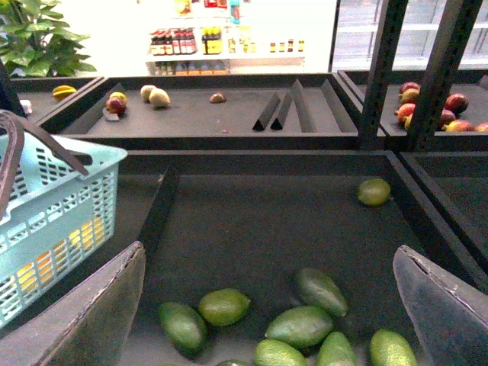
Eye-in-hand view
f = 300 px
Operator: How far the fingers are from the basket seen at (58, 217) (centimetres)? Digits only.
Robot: 44.5
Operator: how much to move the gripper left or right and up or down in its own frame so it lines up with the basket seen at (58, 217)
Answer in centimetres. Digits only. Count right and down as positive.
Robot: [-28.3, 19.2]
